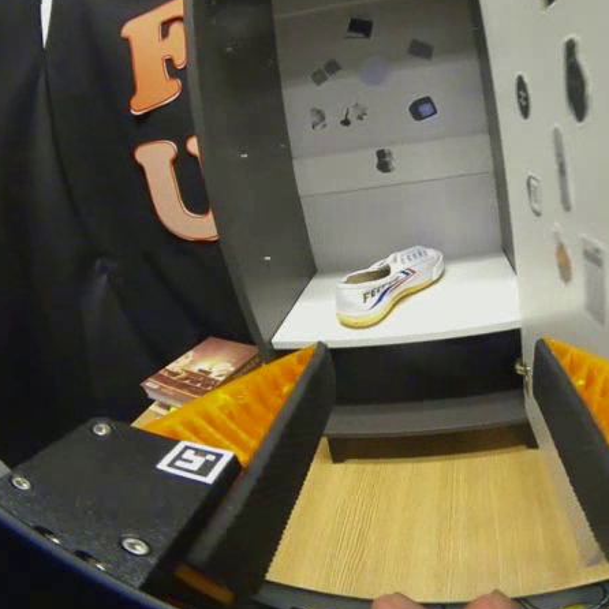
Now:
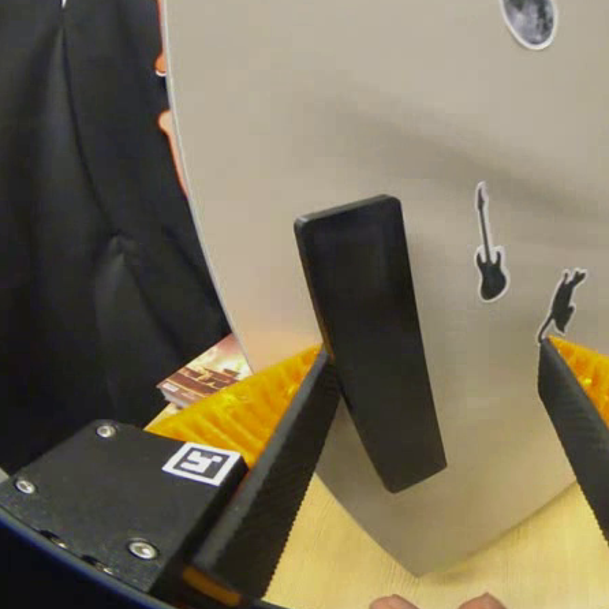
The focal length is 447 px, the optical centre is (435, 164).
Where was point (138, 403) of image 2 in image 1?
[121, 404]
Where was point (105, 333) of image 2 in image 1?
[93, 345]
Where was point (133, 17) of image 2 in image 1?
[107, 58]
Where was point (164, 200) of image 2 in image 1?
[141, 223]
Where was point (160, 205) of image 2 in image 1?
[138, 228]
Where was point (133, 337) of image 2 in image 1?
[117, 347]
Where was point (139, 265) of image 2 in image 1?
[121, 283]
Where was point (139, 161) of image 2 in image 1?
[119, 190]
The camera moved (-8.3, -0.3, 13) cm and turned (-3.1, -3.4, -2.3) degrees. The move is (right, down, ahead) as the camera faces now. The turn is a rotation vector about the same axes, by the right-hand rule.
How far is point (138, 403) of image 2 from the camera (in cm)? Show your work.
Same point in image 1: (121, 404)
Lens distortion: too large to triangulate
Depth ~ 83.2 cm
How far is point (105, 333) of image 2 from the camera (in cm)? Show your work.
Same point in image 1: (93, 345)
Lens distortion: too large to triangulate
Depth ~ 84.6 cm
